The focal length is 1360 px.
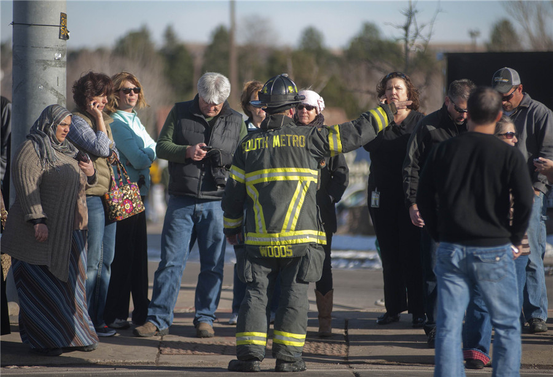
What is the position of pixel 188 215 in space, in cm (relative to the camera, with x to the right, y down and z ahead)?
(-75, 23, 1155)

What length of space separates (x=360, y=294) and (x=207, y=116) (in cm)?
560

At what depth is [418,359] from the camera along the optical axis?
1009cm

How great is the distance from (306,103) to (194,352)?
90.4 inches

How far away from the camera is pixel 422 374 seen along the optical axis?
9.19m

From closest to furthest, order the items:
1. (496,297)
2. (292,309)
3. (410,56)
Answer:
(496,297) → (292,309) → (410,56)

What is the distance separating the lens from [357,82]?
7612cm

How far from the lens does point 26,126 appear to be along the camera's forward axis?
39.4ft

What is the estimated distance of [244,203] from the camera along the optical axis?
9898 mm

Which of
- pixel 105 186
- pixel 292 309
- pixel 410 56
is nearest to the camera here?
pixel 292 309

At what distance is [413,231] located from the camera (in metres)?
11.7

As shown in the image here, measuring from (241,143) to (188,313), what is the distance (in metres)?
4.34

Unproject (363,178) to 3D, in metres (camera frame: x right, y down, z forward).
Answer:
(2.42, -0.27, 37.75)

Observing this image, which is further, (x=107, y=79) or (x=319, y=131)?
(x=107, y=79)

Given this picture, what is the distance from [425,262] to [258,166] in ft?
7.02

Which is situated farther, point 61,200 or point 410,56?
point 410,56

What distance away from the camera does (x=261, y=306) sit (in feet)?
30.6

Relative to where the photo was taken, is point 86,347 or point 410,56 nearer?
point 86,347

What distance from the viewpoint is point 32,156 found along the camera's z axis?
388 inches

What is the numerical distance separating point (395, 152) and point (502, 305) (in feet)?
14.1

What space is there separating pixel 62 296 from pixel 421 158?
2958 mm

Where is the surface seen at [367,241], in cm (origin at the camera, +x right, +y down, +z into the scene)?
(187, 108, 2770)

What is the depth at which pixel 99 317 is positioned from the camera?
11.5 meters
